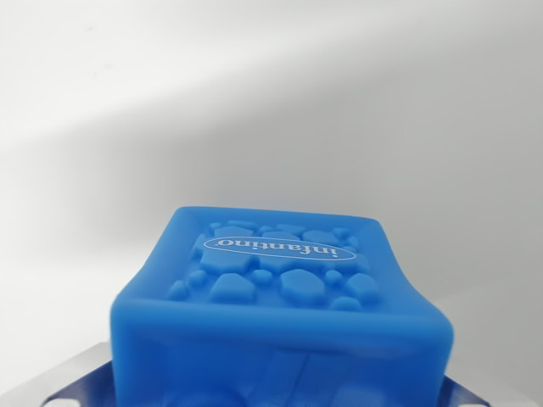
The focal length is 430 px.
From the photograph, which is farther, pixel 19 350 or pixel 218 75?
pixel 19 350

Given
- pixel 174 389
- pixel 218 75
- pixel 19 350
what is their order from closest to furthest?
pixel 174 389 < pixel 218 75 < pixel 19 350

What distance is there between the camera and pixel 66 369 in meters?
0.084

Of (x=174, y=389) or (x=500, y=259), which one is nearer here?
(x=174, y=389)

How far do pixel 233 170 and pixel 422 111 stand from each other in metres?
0.060

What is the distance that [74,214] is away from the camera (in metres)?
0.140

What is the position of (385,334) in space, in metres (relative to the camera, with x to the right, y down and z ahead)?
(0.018, 0.022, 0.073)

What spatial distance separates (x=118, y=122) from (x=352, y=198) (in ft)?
0.251

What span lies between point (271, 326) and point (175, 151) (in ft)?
0.261

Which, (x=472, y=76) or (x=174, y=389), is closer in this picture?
(x=174, y=389)

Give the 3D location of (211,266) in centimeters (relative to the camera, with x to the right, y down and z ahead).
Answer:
(-1.3, 1.2, 8.2)

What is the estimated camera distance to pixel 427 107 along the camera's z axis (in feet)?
0.427

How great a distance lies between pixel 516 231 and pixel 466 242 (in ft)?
0.053

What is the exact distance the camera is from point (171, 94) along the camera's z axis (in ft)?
0.423

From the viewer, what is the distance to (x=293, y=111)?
0.130 m

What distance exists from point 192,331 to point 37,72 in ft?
0.328

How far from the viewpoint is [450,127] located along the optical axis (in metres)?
0.132

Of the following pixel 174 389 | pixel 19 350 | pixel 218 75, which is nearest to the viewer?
pixel 174 389

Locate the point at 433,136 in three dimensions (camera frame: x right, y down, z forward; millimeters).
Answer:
(48, -21, 133)

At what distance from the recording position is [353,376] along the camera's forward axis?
0.074m

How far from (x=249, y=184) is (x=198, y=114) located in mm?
26

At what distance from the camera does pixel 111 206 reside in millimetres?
139

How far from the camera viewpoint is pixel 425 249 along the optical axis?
0.144 metres
